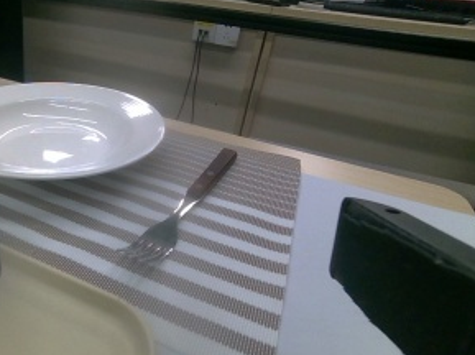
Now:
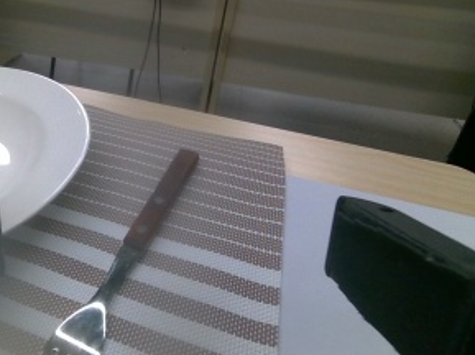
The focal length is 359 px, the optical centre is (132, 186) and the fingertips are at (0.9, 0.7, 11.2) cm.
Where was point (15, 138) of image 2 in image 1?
[111, 131]
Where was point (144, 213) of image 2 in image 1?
[199, 179]
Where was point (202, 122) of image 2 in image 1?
[237, 140]
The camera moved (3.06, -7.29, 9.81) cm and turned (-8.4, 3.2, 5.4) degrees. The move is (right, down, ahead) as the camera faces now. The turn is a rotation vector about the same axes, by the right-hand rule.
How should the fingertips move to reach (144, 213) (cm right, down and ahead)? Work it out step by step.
Same point in image 1: (199, 179)
Lens distortion: small
With the camera's turn undone = (199, 179) rotated by (8.4, -3.2, -5.4) degrees = (176, 121)
Disparity in y = 121 − 213 = -92 px
Pixels from centre = 121 − 186 = -65 px
Depth = (focal length × move down − pixels from centre × move ahead) ÷ disparity = (359 × (-7.29) − (-65) × 9.81) ÷ (-92) = (-2617.11 − (-637.65)) ÷ (-92) = -1979.46 ÷ (-92) = 21.5 cm
Right of the camera = (x − centre x) × depth ÷ focal length = (144 − 132) × 21.5 ÷ 359 = 0.7 cm
Down from the camera = (y − centre y) × depth ÷ focal length = (213 − 186) × 21.5 ÷ 359 = 1.6 cm
Offset = (right, down, depth) − fingertips = (0.7, 1.6, 21.5) − (0.9, 0.7, 11.2) = (-0.2, 0.9, 10.3) cm
Between the fingers? no
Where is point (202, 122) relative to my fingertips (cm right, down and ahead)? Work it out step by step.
Same point in image 1: (237, 140)
Lens distortion: small
With the camera's turn undone = (237, 140) rotated by (8.4, -3.2, -5.4) degrees = (211, 77)
Disparity in y = 77 − 122 = -45 px
Pixels from centre = 77 − 186 = -109 px
Depth = (focal length × move down − pixels from centre × move ahead) ÷ disparity = (359 × (-7.29) − (-109) × 9.81) ÷ (-45) = (-2617.11 − (-1069.29)) ÷ (-45) = -1547.82 ÷ (-45) = 34.4 cm
Right of the camera = (x − centre x) × depth ÷ focal length = (202 − 132) × 34.4 ÷ 359 = 6.7 cm
Down from the camera = (y − centre y) × depth ÷ focal length = (122 − 186) × 34.4 ÷ 359 = -6.1 cm
Offset = (right, down, depth) − fingertips = (6.7, -6.1, 34.4) − (0.9, 0.7, 11.2) = (5.8, -6.8, 23.2) cm
Between the fingers? no
